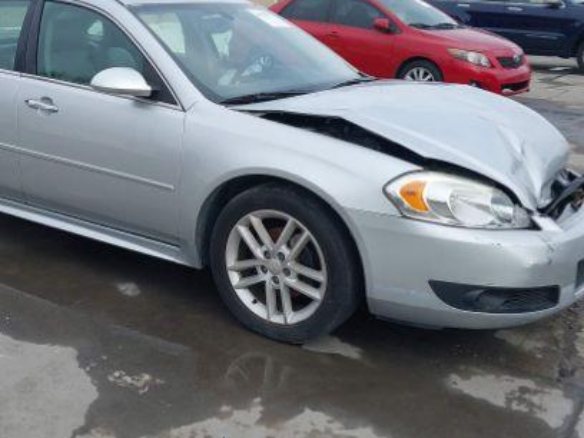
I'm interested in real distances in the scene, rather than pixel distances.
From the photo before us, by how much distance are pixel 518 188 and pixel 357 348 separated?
103 cm

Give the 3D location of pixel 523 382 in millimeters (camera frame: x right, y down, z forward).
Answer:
(981, 697, 3415)

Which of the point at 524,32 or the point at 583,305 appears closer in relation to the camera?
the point at 583,305

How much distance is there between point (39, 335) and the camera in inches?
141

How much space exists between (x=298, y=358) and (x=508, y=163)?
4.16ft

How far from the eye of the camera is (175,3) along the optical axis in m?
4.30

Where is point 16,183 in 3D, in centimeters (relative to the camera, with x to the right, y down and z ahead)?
(-159, -20, 433)

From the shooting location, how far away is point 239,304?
3662 millimetres

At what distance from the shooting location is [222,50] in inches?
164

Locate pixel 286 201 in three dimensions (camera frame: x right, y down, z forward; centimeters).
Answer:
(-2, -8, 339)

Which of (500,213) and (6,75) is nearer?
(500,213)

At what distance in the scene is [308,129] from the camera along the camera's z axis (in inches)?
138

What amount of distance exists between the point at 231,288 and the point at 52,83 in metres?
1.54

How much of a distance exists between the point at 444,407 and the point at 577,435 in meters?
0.49

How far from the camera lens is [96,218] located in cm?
407

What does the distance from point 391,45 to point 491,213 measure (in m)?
7.17

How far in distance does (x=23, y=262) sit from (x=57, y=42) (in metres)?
1.30

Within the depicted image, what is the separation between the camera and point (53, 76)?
163 inches

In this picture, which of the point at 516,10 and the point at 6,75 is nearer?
the point at 6,75

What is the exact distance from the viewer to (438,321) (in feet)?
10.9

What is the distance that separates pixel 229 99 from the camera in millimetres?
3777

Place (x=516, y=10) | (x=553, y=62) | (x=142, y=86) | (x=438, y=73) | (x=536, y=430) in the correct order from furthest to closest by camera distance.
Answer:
(x=553, y=62)
(x=516, y=10)
(x=438, y=73)
(x=142, y=86)
(x=536, y=430)

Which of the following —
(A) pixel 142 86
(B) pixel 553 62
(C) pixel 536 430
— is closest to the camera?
(C) pixel 536 430
